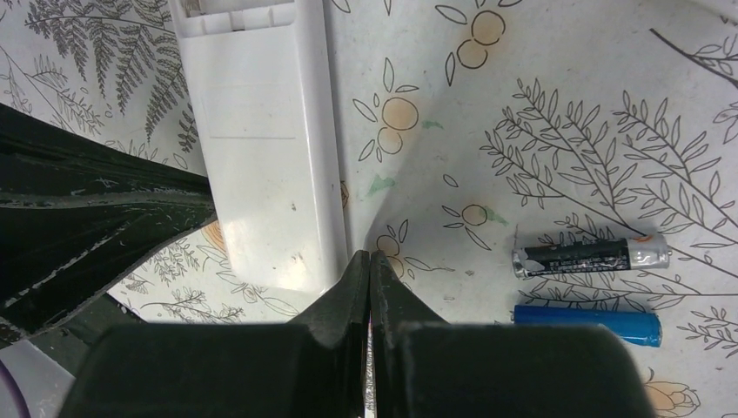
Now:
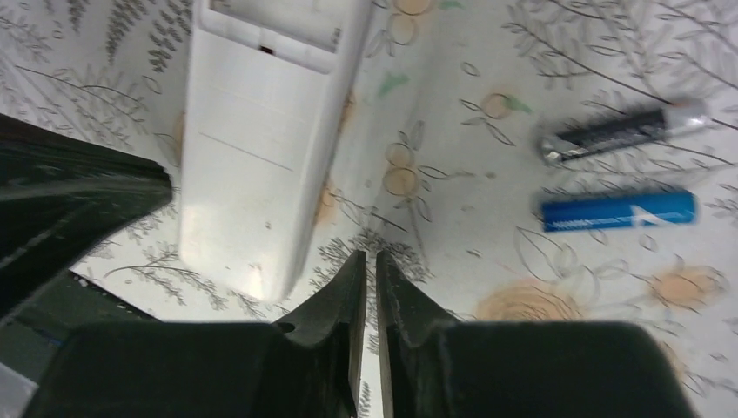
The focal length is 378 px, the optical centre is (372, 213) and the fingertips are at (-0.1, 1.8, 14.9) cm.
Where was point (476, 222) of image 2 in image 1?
[456, 311]
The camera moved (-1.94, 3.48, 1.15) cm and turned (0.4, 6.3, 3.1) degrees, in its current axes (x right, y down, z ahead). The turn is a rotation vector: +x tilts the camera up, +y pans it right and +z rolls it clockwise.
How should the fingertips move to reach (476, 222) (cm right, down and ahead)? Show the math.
In image 1: (456, 311)
Lens distortion: small
Corrected for the turn = (456, 311) rotated by (-0.4, -6.3, -3.1) degrees = (419, 308)
Disparity in y = 308 - 222 = 86 px
Pixels from centre = 308 - 213 = 95 px
Depth = (focal length · move down - pixels from centre · move ahead) / disparity = (378 · 3.48 - 95 · 1.15) / 86 = (1315.44 - 109.25) / 86 = 1206.19 / 86 = 14.0 cm
Right of the camera = (x - centre x) · depth / focal length = (476 - 372) · 14.0 / 378 = 3.9 cm
Down from the camera = (y - centre y) · depth / focal length = (222 - 213) · 14.0 / 378 = 0.3 cm
Offset = (right, down, depth) - fingertips = (3.9, 0.3, 14.0) - (-0.1, 1.8, 14.9) = (4.0, -1.5, -0.9) cm
Is that point where the fingertips would close? maybe
